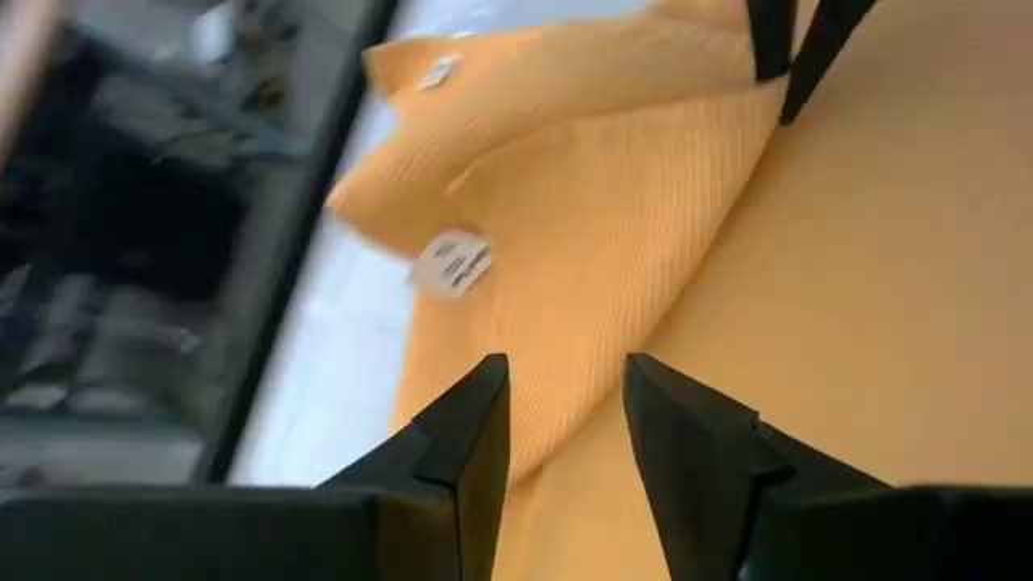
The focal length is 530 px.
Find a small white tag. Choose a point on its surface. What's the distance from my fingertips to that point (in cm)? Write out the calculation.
Where the fingertips would meet: pixel (569, 387), depth ≈ 11.0 cm
Small white tag: pixel (454, 263), depth ≈ 26.1 cm
Forward = object depth - fingertip depth = 26.1 - 11.0 = 15.1 cm
Right of the fingertips ≈ -4.3 cm
Down from the fingertips ≈ -3.5 cm
Total distance = √(forward² + right² + down²) = √(15.1² + (-4.3)² + (-3.5)²) = 16.1 cm
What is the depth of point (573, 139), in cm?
21.3
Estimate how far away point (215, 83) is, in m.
2.38
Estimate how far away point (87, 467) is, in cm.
238.9
